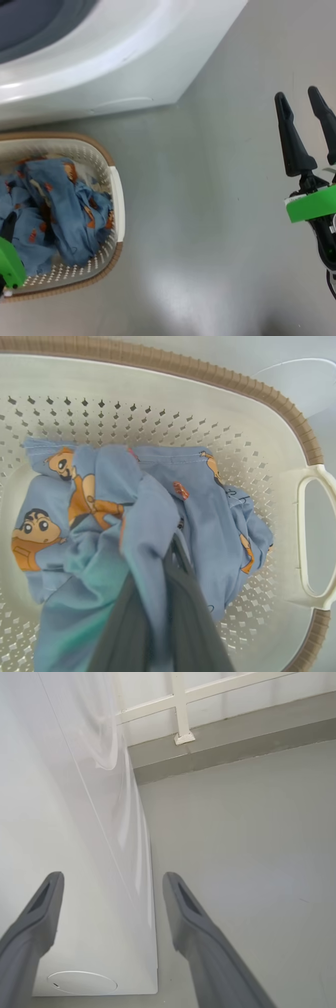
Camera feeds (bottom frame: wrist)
The distance of point 100,728 from the floor located at 289,859 is about 46.4 cm.
The camera's distance to the floor located at 289,859 comes out to 57.7 cm.
In this image, the depth of point 73,718 is roughly 18.5 cm.
The image puts the washer located at 23,808 at a depth of 14.5 cm.
The estimated distance from point 146,709 to the washer located at 23,808 is 79.5 cm.
Point 281,706 has a depth from the camera of 100.4 cm.
The estimated depth of point 210,953 from the camera is 7.0 cm.
In camera coordinates, point 215,704 has a depth of 95.2 cm.
